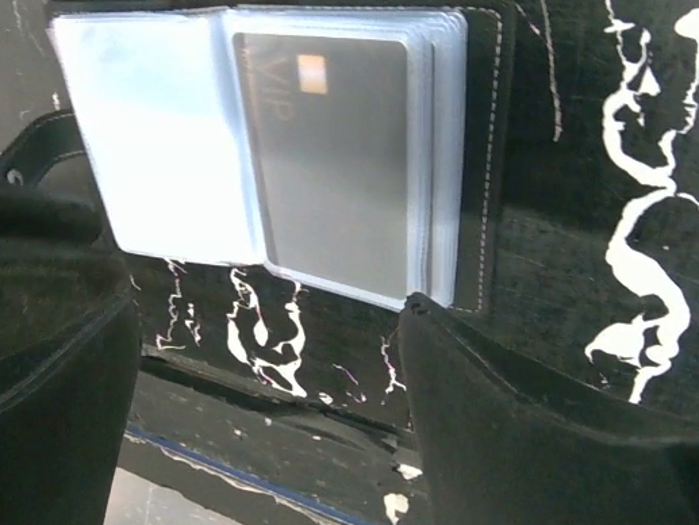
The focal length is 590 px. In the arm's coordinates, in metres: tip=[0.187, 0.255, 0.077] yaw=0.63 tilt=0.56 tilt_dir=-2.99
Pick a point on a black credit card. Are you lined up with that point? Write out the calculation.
Black credit card: pixel (323, 84)
Going straight down, the gripper lands at: (344, 208)
Offset right in the picture ≈ -0.009 m
Offset up in the picture ≈ 0.039 m
Picture right, in the arm's axes = (cos(yaw), sin(yaw)) = (cos(0.63), sin(0.63)) = (0.808, 0.589)
Picture up, in the arm's axes = (-sin(yaw), cos(yaw)) = (-0.589, 0.808)
Move = offset right × picture right + offset up × picture up = -0.009 × (0.808, 0.589) + 0.039 × (-0.589, 0.808) = (-0.030, 0.026) m
Target = tip + move = (0.187, 0.255) + (-0.030, 0.026) = (0.157, 0.281) m
Length of the move = √((-0.030)² + 0.026²) = 0.040 m
Lined up (within 0.02 m)? 0.040 ≥ 0.02, so no
